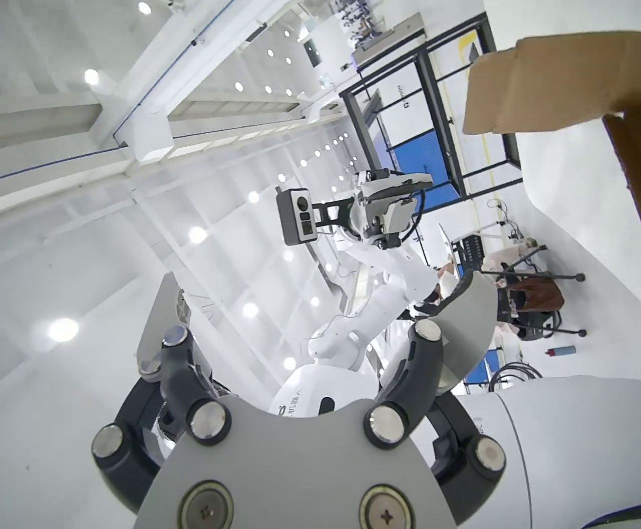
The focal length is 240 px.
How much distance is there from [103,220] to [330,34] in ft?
16.574

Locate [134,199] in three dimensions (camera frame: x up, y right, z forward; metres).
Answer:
(0.814, -2.188, 3.175)

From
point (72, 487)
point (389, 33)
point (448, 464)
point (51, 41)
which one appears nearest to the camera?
point (448, 464)

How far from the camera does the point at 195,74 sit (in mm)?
2796

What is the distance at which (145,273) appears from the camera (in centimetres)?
310.1

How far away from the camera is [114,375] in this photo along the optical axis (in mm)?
2569

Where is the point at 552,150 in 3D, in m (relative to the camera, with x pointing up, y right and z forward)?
(0.183, 0.412, 0.348)

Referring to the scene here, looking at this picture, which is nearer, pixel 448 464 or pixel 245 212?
pixel 448 464

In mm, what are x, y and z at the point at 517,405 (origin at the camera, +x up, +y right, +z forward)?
(-202, 306, 311)

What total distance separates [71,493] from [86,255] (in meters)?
2.289

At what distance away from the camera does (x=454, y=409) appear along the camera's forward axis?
0.251 ft

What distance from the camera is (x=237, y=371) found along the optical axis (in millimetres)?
3290

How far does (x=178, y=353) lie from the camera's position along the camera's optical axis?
0.080m

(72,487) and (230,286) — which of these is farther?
(230,286)

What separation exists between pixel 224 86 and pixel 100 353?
4332 mm

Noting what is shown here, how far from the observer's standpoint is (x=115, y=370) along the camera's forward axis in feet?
8.469

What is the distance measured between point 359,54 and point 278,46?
2153 mm

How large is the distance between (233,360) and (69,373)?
65.83 inches

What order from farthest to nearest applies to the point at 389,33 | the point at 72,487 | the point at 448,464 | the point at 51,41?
1. the point at 389,33
2. the point at 51,41
3. the point at 72,487
4. the point at 448,464

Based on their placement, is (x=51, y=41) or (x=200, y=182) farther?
(x=200, y=182)

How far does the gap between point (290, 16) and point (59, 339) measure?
6475 mm

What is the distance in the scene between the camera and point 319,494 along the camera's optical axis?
49mm

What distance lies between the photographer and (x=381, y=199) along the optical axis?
26.1cm
